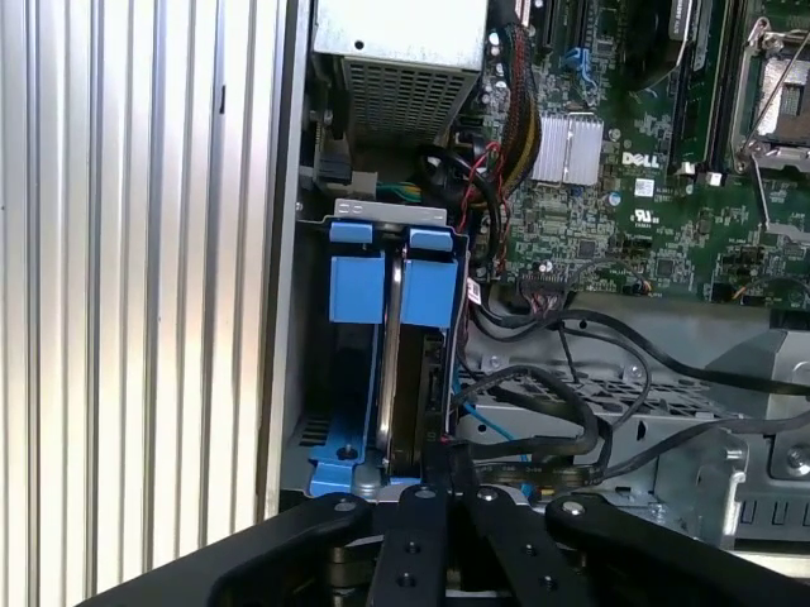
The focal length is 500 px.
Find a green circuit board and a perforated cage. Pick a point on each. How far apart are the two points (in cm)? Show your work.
Green circuit board: pixel (690, 233), depth ≈ 34.6 cm
Perforated cage: pixel (406, 101), depth ≈ 22.6 cm
Gap across the image ≈ 20.2 cm
Depth gap = 34.6 − 22.6 = 12.0 cm
Total distance = √(gap across the image² + depth gap²) = √(20.2² + 12.0²) = 23.5 cm
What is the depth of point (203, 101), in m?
0.332
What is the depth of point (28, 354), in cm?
33.4
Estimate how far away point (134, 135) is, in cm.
32.7
